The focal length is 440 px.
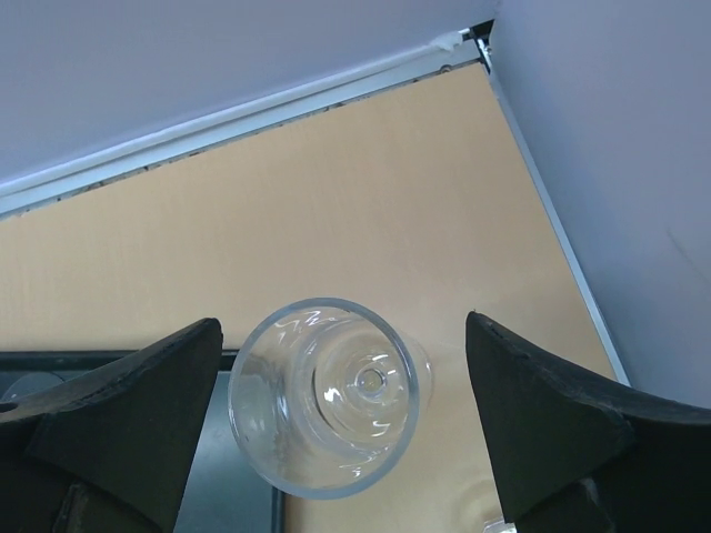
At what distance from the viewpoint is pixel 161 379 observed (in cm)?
10.4

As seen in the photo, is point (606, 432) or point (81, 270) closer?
point (606, 432)

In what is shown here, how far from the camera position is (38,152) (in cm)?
40.5

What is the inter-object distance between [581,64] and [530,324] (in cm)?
18.8

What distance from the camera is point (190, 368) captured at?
0.12 meters

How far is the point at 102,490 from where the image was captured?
80mm

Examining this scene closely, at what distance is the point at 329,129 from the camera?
0.40 metres

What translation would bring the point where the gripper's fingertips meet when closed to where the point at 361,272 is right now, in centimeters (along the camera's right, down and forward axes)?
(0.9, -1.7, 21.3)

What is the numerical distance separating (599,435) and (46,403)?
93 mm

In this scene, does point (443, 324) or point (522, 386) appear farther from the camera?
point (443, 324)

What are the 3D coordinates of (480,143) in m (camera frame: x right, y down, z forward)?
(0.106, -0.109, 0.379)

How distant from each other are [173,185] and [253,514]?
11.22 inches

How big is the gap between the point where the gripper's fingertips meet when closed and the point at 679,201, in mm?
220

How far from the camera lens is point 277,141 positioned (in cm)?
40.0

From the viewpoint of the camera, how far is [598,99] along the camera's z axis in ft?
0.95

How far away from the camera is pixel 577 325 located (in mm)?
335

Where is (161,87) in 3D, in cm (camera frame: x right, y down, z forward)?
(-16.8, -15.7, 37.4)

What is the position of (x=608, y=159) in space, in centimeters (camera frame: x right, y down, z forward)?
(17.1, -7.5, 29.7)

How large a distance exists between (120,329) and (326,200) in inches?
8.16

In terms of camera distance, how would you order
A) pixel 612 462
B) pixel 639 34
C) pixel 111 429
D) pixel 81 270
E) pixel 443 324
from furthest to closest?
pixel 81 270 → pixel 443 324 → pixel 639 34 → pixel 111 429 → pixel 612 462

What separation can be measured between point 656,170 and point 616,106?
0.05 metres

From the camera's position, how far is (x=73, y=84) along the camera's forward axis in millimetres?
347

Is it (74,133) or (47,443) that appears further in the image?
(74,133)

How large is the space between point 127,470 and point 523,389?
85 mm

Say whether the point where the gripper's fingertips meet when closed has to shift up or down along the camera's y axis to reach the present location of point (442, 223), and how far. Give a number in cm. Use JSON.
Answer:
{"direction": "up", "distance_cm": 5.7}

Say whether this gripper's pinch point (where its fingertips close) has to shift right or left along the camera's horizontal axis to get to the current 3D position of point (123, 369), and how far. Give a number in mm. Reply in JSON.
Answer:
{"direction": "left", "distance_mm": 47}

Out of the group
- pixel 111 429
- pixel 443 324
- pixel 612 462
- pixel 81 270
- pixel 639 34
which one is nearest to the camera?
pixel 612 462
